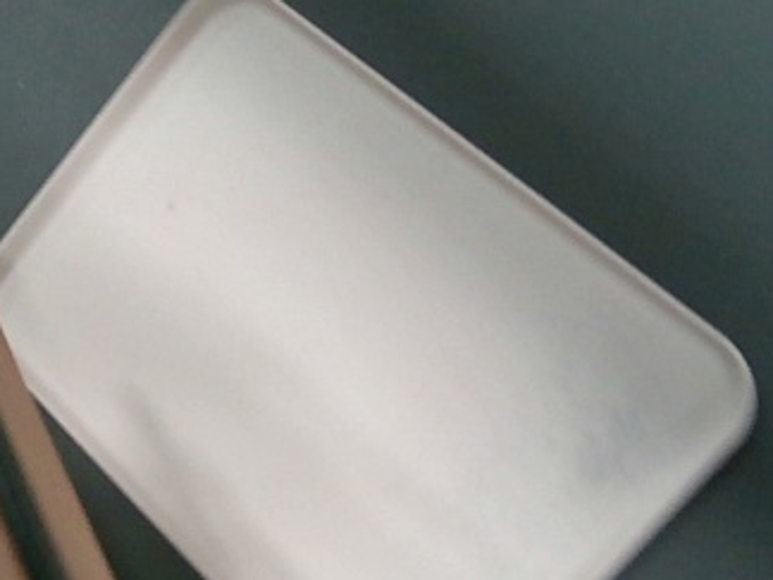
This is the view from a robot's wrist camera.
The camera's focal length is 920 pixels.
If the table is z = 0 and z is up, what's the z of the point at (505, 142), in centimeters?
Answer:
Roughly 0.0 cm.
